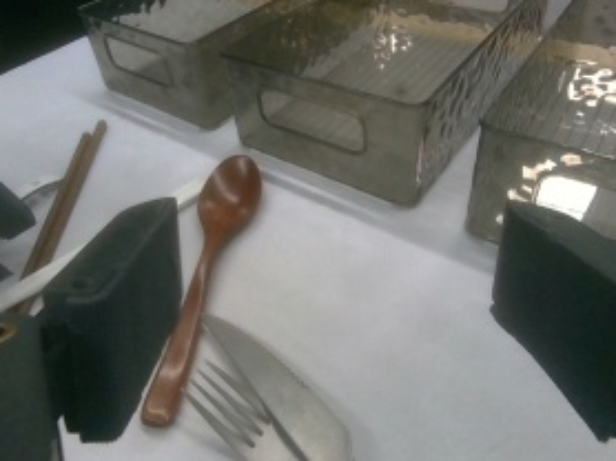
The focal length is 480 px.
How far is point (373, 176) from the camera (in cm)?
30.6
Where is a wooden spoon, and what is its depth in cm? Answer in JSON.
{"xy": [231, 193], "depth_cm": 30.7}
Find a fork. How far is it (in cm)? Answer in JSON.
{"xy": [247, 428], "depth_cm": 21.2}
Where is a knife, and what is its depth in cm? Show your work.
Position in the image: (320, 433)
Opposite edges: (262, 400), (294, 372)
Apparent span = √((294 − 262)² + (400 − 372)²) = 43 px
Real span ≈ 1.8 cm
Distance from the camera = focal length × real span ÷ apparent span = 480 × 1.8 ÷ 43 = 20.1 cm
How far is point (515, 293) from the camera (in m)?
0.092
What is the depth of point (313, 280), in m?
0.273
